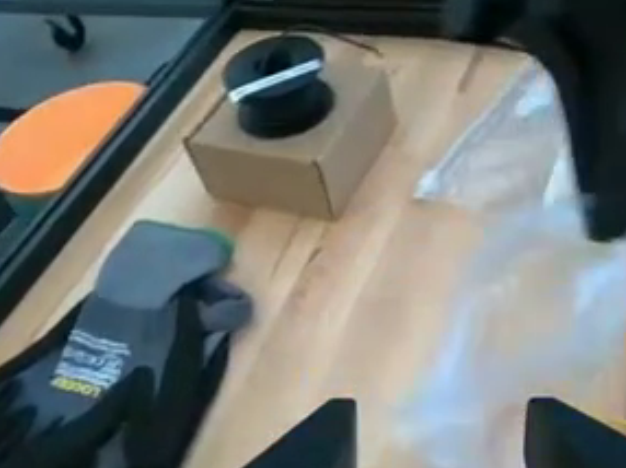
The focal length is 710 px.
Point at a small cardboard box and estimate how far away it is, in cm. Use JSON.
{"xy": [298, 173], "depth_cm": 45.2}
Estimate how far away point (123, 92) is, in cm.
71.1
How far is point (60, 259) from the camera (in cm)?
49.4
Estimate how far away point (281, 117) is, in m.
0.451
